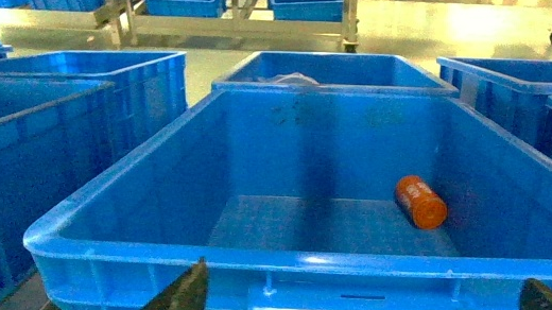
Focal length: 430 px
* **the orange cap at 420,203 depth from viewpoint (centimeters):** 54
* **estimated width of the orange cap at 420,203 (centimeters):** 5
